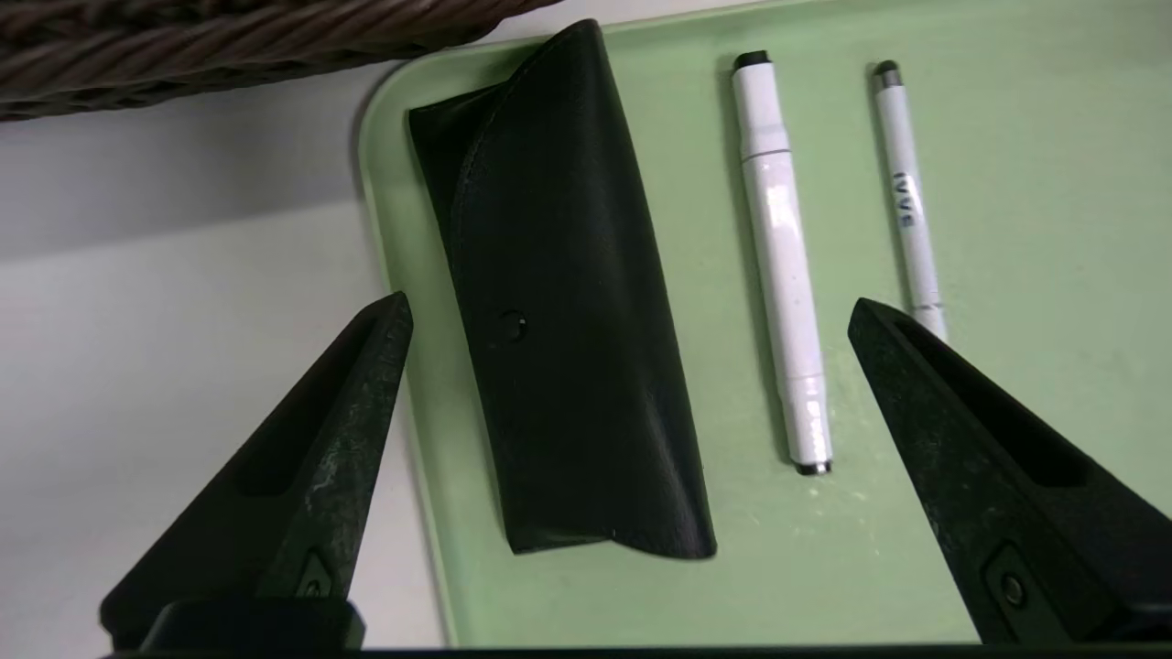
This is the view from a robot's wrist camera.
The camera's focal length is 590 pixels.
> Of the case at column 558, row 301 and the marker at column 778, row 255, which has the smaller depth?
That would be the case.
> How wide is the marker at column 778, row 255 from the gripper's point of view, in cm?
Maybe 1.7cm.
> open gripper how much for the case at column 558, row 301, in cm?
It's about 6.5cm across.
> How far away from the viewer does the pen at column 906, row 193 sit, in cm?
About 21.7cm from the camera.
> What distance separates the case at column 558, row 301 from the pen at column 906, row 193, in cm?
~13.9cm
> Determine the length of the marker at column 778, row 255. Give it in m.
It measures roughly 0.152m.
